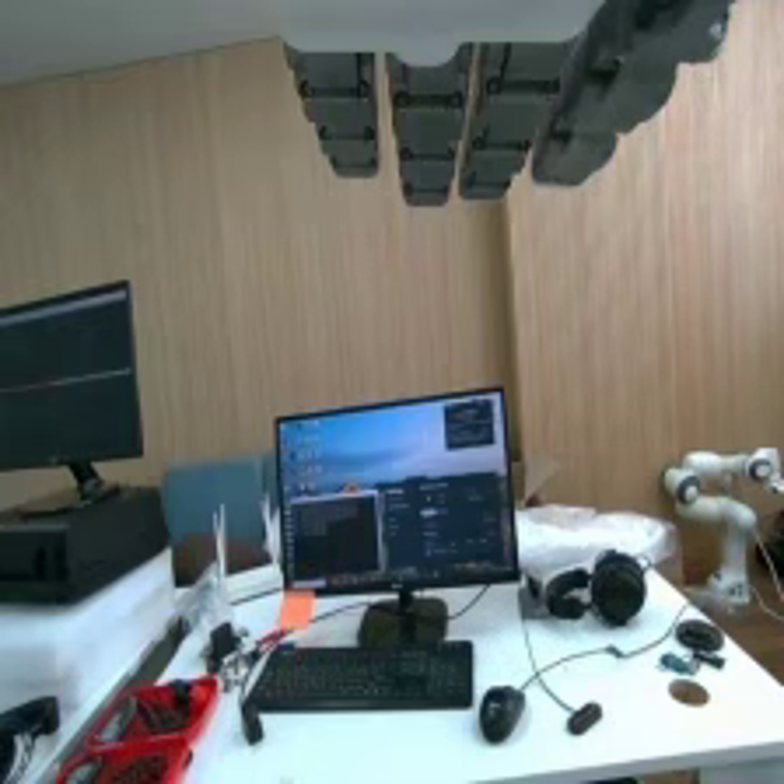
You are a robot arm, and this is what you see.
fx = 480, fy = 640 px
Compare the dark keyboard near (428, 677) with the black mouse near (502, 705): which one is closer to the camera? black mouse
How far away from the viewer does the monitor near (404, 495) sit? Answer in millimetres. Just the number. 1089
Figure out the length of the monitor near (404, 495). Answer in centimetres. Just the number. 52.5
